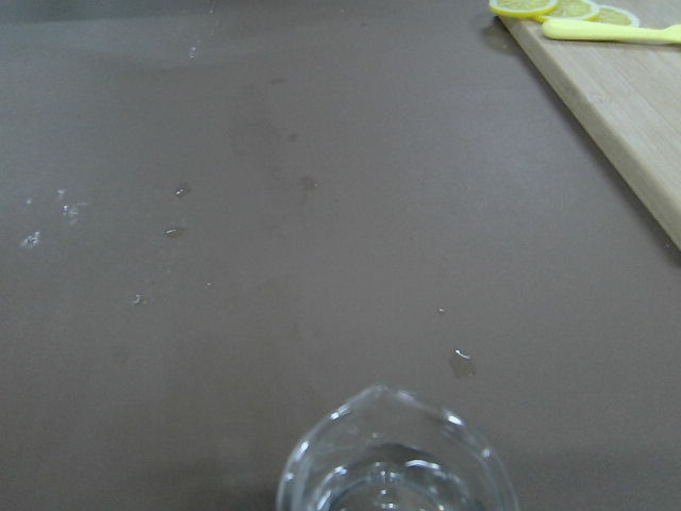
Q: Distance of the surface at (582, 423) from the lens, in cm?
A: 20.2 centimeters
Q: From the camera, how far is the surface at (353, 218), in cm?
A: 28.4 centimeters
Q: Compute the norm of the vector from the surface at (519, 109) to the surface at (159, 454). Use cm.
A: 32.3 centimeters
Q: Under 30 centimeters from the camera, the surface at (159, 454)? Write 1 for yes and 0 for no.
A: 1
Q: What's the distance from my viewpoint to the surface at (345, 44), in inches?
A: 17.1 inches
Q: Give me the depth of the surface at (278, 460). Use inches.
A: 7.6 inches
